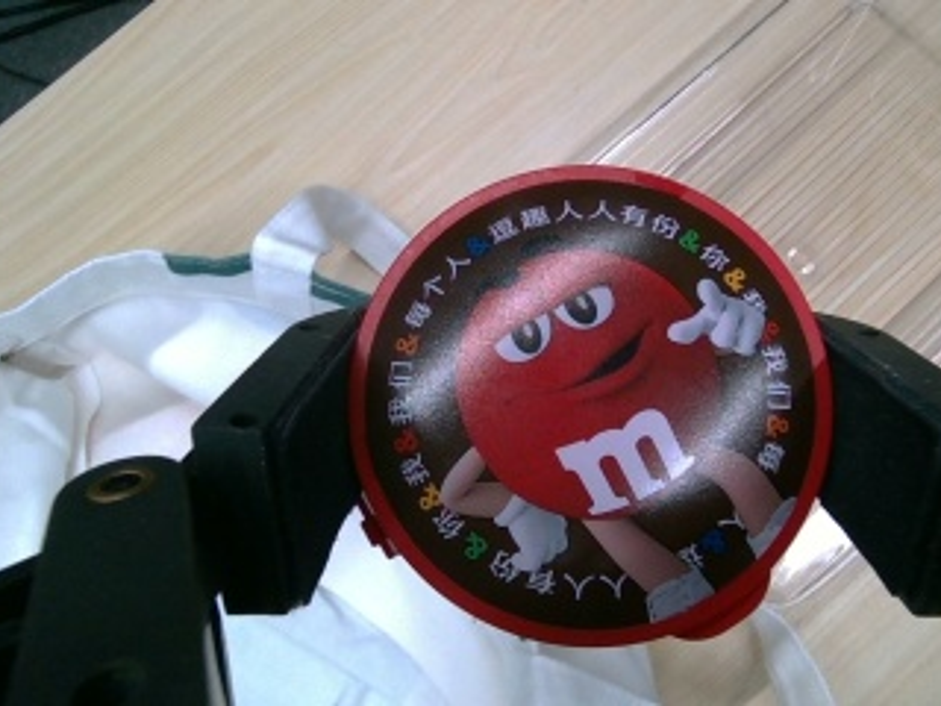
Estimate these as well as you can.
The width of the round red candy tin is 0.06 m.
